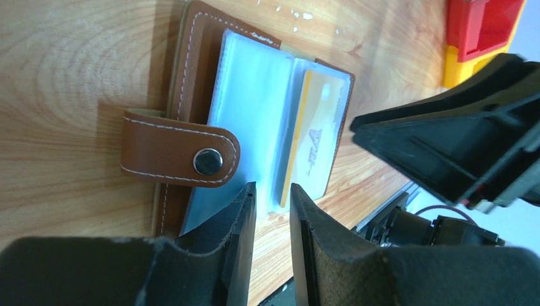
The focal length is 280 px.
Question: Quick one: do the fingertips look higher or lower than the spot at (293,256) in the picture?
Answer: higher

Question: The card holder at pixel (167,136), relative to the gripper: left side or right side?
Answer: left

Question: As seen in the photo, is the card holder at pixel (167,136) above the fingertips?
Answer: yes

